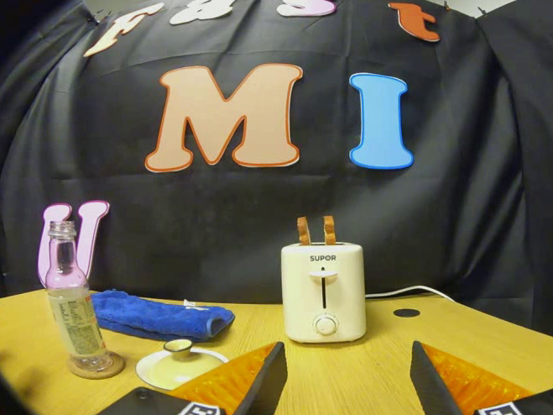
**Does the spot at (193, 249) appear deeper in the image than the spot at (304, 302)?**
yes

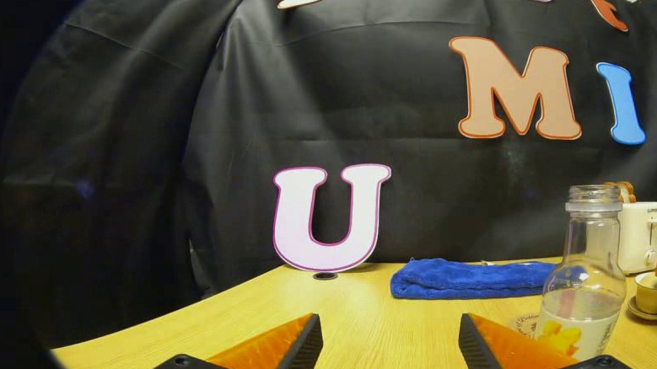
**Does the spot at (517, 257) appear deeper in the image than the spot at (245, 204)?**
no

